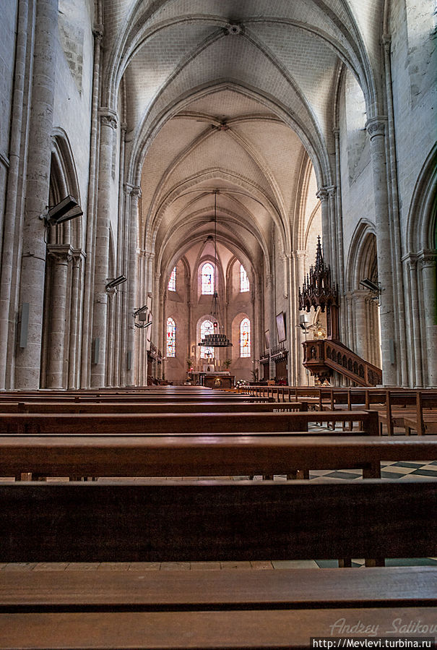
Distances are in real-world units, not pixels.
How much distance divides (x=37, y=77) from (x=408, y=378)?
9903 mm

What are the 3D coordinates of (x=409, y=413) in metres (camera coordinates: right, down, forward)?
(2.57, 1.19, 6.39)

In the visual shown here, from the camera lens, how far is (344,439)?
1.19m

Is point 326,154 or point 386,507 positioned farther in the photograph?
point 326,154

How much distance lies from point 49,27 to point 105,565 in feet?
26.7

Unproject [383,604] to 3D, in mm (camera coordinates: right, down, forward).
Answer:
(253, 428, 725)

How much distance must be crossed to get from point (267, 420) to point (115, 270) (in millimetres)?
13922

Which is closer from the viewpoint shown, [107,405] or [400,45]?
[107,405]

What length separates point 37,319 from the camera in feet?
23.1

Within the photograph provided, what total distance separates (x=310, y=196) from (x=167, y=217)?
965cm

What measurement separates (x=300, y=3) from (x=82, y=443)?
16847 mm

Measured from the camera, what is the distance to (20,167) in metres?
6.98

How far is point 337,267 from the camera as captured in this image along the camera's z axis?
16734mm

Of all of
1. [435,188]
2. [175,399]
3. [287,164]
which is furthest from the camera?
[287,164]

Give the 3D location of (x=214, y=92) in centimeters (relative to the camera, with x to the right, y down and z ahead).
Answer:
(-17, -936, 1908)

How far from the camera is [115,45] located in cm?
1218

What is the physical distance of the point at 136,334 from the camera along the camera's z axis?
19.7 m

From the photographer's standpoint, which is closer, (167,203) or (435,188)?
(435,188)

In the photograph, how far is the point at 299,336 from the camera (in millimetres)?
23078

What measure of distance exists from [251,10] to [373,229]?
843 cm

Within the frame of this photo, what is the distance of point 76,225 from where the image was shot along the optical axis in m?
10.9

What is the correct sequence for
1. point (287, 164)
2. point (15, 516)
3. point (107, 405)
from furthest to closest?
point (287, 164), point (107, 405), point (15, 516)

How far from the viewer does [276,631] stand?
66cm
